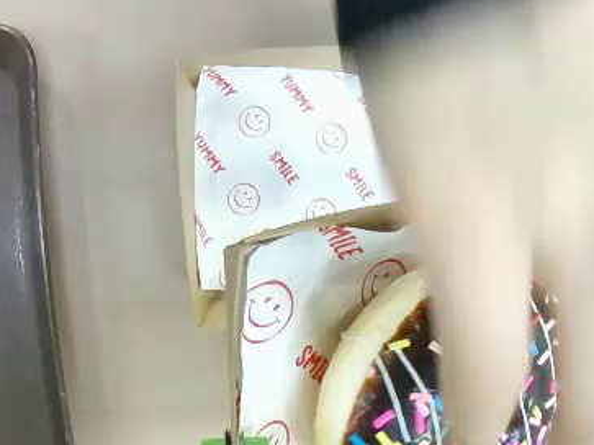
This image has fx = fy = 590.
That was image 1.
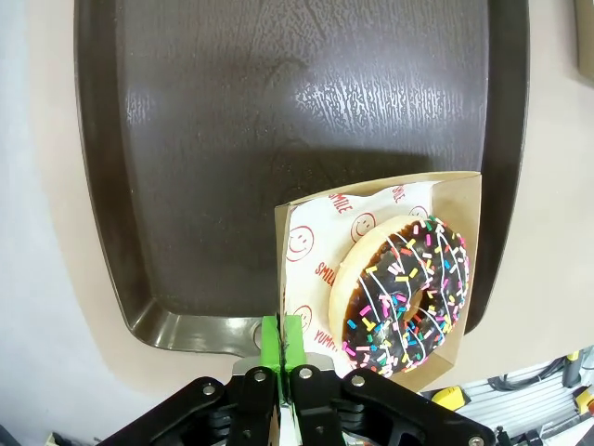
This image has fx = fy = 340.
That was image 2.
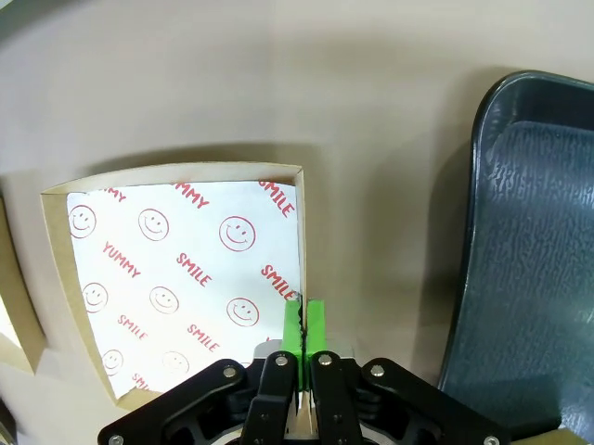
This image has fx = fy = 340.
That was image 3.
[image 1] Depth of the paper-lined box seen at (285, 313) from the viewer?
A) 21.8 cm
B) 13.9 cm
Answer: B
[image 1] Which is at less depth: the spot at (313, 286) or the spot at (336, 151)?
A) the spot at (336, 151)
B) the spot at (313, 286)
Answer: B
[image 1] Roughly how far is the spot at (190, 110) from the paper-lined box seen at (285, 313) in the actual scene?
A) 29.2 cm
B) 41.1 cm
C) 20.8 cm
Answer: C
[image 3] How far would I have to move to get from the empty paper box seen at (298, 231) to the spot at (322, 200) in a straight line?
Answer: 1.7 cm
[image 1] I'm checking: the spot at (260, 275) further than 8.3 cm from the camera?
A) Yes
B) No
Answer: A
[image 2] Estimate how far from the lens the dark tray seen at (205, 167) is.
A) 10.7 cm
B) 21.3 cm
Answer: B
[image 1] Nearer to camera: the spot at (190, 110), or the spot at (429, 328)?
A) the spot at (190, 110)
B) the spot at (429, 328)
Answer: B
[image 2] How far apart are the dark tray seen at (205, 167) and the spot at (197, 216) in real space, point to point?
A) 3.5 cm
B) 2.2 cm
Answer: A
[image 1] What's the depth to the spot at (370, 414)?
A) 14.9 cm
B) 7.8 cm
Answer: A
